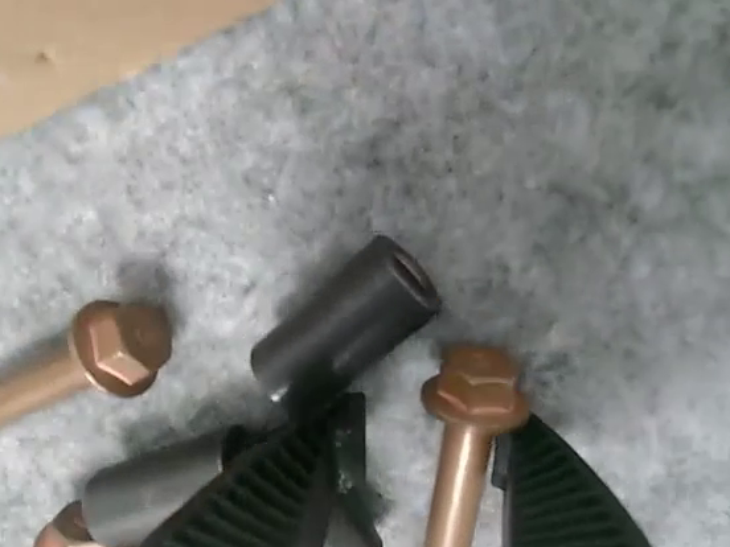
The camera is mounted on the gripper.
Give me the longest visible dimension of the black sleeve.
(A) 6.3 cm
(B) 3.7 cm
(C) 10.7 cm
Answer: B
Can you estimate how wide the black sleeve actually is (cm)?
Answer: 1.8 cm
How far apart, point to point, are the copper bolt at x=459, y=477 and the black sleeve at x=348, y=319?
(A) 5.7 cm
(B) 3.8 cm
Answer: B
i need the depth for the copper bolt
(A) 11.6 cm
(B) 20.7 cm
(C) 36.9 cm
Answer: A
